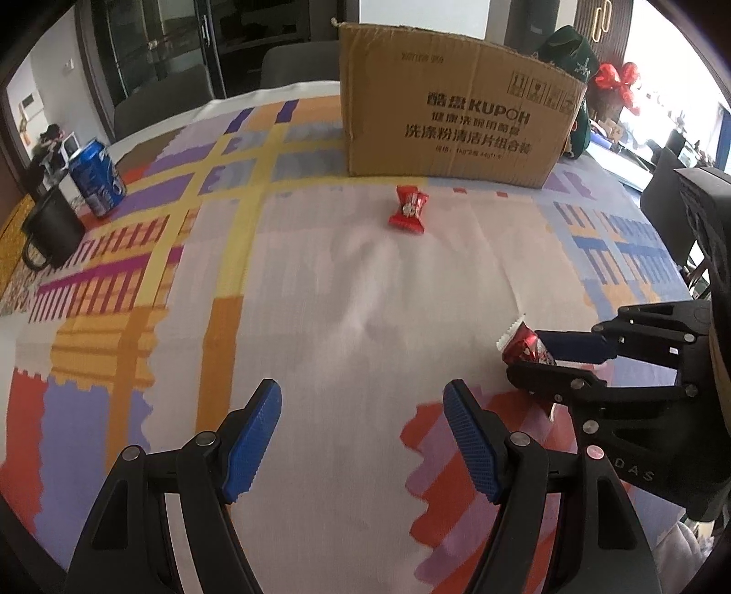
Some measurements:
Query: Which one is more in the foreground, the point at [189, 134] or the point at [227, 147]?
A. the point at [189, 134] B. the point at [227, 147]
Result: B
Query: Tell me how much more distant the point at [244, 263] is than the point at [311, 456].
A. 66 mm B. 39 mm
Result: A
Query: Give the depth of the point at [484, 495] relative to the camera.
A. 68 mm B. 383 mm C. 121 mm D. 215 mm
Result: C
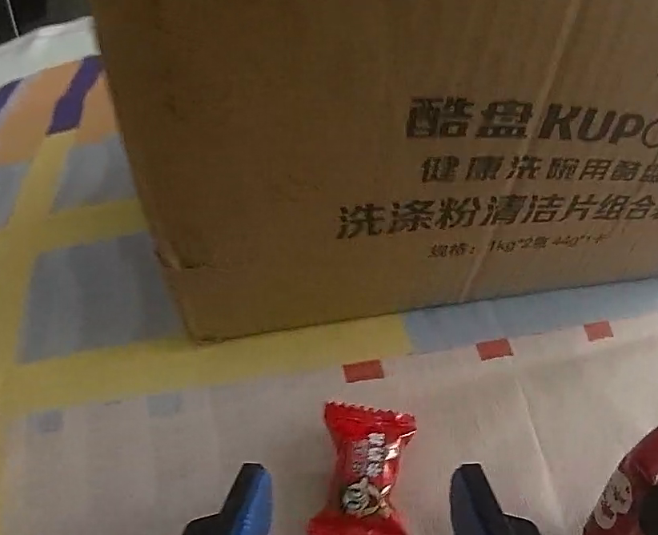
Query: Which one is more in the foreground, the point at [515, 373] or the open-topped cardboard box at [423, 126]?
A. the point at [515, 373] B. the open-topped cardboard box at [423, 126]
Result: B
Query: Give the depth of the red candy at [364, 481] relative to the camera.
A. 60 mm B. 88 mm C. 41 mm D. 129 mm
Result: D
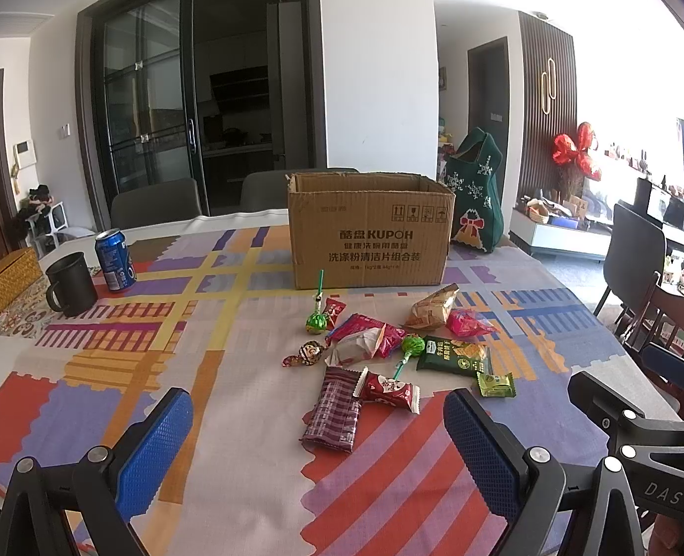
Query: Which one is more in the foreground, the point at [282, 324] or the striped wafer pack at [332, 415]?
A. the striped wafer pack at [332, 415] B. the point at [282, 324]
Result: A
Query: Give the depth of the point at [431, 478] relative to the camera.
A. 140 mm B. 202 mm
Result: B
